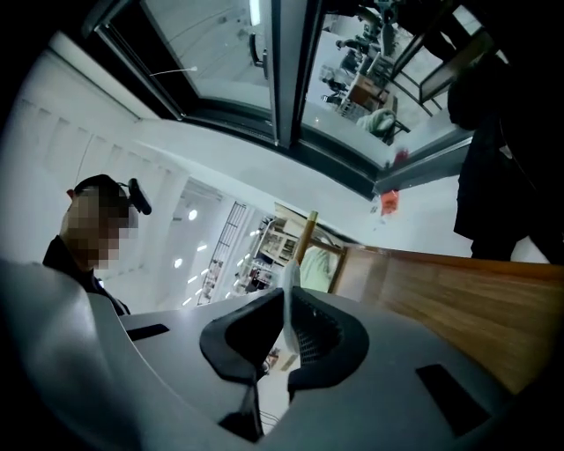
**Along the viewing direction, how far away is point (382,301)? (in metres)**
Its depth is about 0.180 metres.

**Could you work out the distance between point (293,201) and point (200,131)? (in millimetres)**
It comes to 792 millimetres.

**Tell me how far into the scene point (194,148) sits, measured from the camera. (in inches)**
27.6 inches.

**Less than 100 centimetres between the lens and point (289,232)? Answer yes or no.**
No.

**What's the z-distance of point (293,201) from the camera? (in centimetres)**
Close to 73.6 centimetres.

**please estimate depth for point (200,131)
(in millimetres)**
I'd estimate 700 millimetres.

